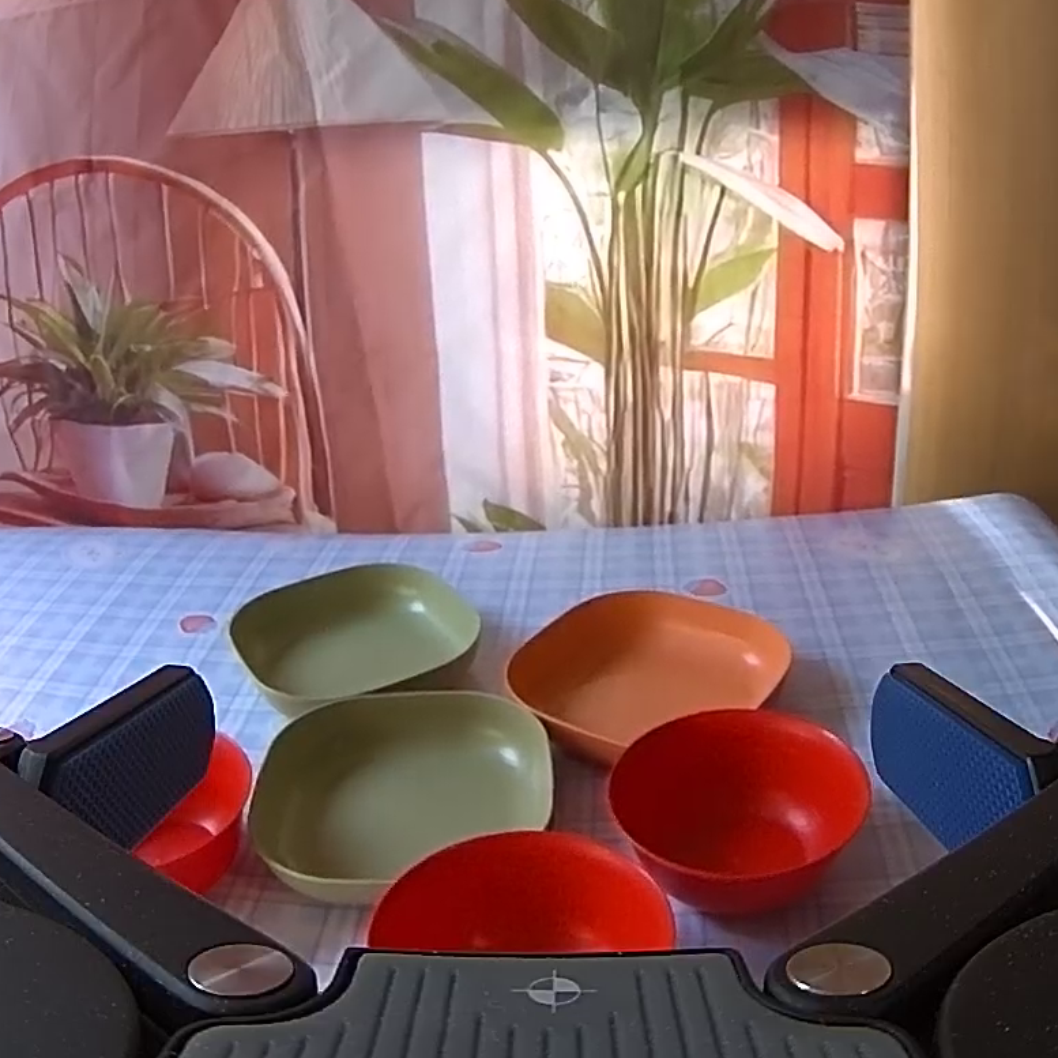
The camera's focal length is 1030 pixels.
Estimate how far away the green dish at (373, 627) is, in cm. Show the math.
Physical size ≈ 15.1 cm
Opposite edges: (241, 659), (474, 608)
Size in the image = sqrt((474 - 241)^2 + (659 - 608)^2) = 239 px
Distance from the camera = focal length * physical size / size in the image = 1030 * 15.1 / 239 = 65.1 cm
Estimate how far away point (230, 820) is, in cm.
43.0
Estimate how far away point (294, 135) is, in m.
0.807
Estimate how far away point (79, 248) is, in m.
0.869
